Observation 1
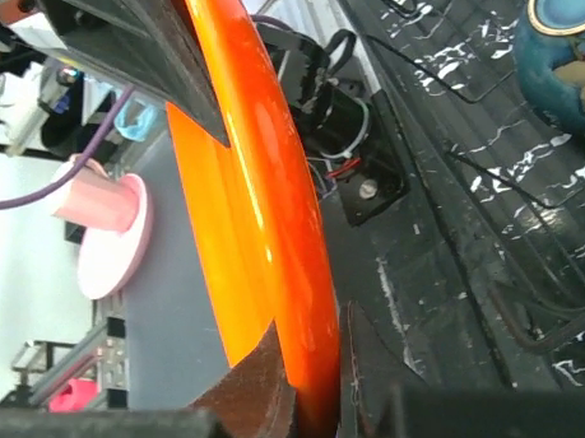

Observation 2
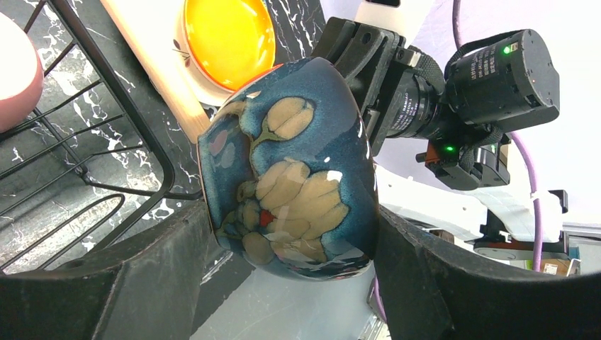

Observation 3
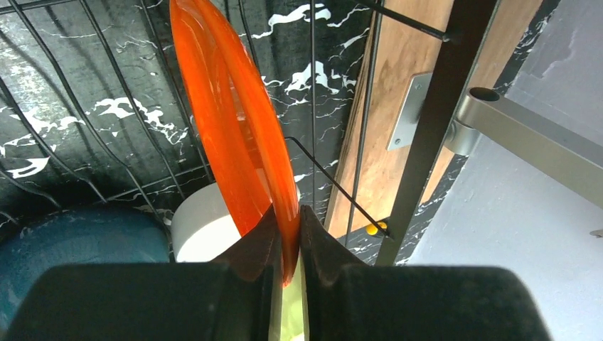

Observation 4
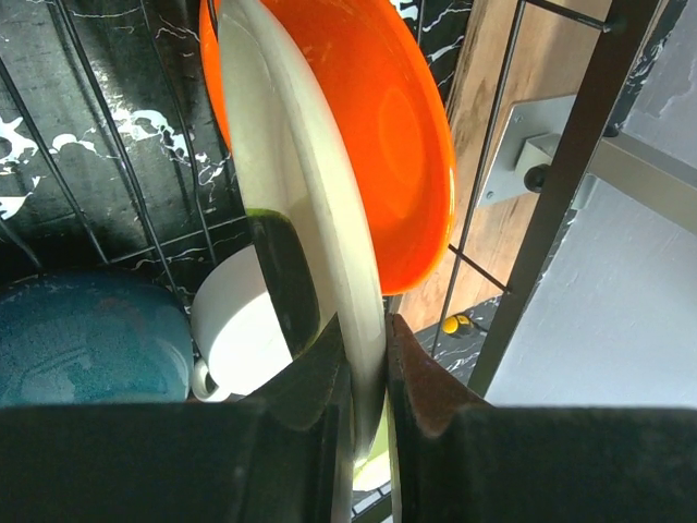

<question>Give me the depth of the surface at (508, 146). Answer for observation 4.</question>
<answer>388 mm</answer>
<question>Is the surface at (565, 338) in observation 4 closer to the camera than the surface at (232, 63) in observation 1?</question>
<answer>No</answer>
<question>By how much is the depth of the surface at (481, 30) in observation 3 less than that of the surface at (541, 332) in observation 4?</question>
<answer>635 mm</answer>
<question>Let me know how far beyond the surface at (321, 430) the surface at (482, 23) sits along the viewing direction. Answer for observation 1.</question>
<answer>389 mm</answer>
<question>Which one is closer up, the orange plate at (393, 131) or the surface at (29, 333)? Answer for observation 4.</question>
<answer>The orange plate at (393, 131)</answer>
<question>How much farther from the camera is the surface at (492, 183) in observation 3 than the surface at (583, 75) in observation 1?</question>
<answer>218 mm</answer>
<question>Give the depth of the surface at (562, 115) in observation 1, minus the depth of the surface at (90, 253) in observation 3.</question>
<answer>139 mm</answer>
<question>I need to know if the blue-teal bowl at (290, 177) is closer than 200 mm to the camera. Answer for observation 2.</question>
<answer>Yes</answer>
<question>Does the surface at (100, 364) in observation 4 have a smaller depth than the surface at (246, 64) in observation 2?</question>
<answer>Yes</answer>
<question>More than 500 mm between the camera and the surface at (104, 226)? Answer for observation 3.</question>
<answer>No</answer>
